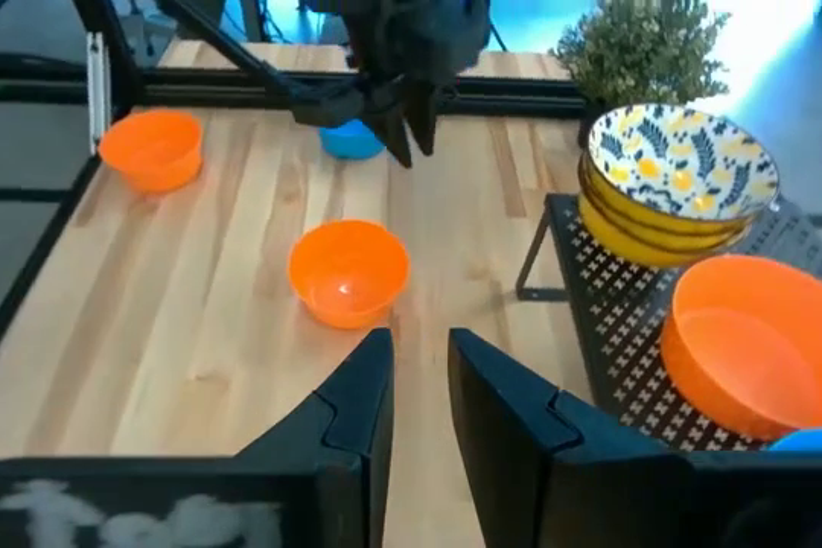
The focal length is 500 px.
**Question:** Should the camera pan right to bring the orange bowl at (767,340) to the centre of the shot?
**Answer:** Yes.

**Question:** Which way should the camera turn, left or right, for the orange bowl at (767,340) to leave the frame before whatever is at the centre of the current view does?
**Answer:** Left.

